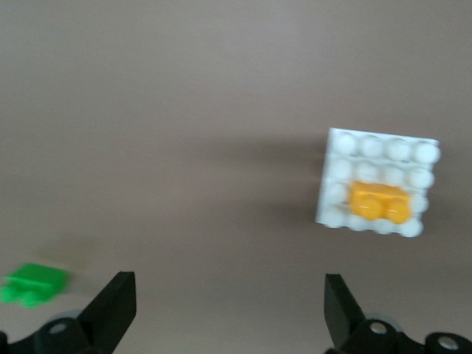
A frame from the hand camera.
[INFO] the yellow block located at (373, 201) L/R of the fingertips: right
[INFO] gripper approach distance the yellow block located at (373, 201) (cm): 20.2
